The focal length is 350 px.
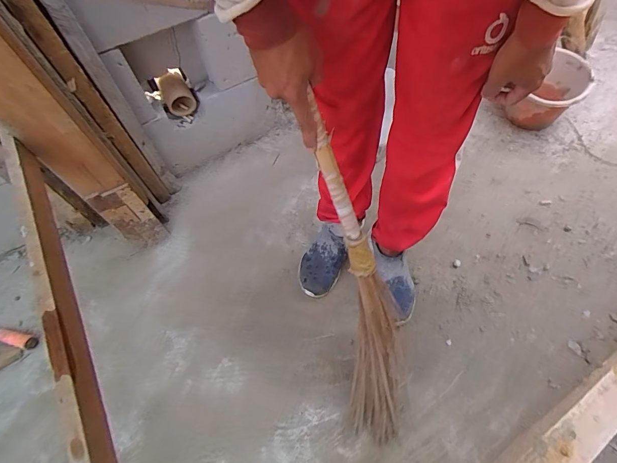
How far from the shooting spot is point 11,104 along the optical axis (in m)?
0.557

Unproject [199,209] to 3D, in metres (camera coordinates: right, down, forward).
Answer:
(-0.320, -0.067, 1.061)

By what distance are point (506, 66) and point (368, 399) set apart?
25.67 inches

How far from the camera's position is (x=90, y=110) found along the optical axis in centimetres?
73.1

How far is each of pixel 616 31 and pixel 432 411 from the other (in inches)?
61.51

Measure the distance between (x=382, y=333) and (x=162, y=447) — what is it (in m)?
0.543

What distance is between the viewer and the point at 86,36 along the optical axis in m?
0.671

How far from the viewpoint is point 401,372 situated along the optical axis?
2.667 ft

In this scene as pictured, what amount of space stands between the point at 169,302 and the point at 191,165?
1.353 feet

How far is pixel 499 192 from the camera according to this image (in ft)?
3.414

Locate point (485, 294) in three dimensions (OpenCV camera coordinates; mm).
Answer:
(455, 162, 893)

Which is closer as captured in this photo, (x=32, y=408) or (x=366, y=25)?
(x=366, y=25)

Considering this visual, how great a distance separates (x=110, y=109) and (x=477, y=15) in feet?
2.418

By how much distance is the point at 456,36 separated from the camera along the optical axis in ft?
1.488

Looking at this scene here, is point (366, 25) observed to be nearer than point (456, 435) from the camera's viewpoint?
Yes

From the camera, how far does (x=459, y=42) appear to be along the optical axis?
460mm

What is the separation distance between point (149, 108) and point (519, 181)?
1060 millimetres

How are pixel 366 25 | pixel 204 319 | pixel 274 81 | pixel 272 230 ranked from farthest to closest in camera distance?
pixel 272 230, pixel 204 319, pixel 366 25, pixel 274 81

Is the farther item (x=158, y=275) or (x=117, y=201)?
(x=158, y=275)

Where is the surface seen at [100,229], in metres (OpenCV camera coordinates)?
(-0.594, -0.005, 1.036)

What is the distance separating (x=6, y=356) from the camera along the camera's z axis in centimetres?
86.5

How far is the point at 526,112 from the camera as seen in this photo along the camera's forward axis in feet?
3.510

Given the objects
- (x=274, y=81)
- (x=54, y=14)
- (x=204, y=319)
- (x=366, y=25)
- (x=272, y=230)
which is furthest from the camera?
(x=272, y=230)
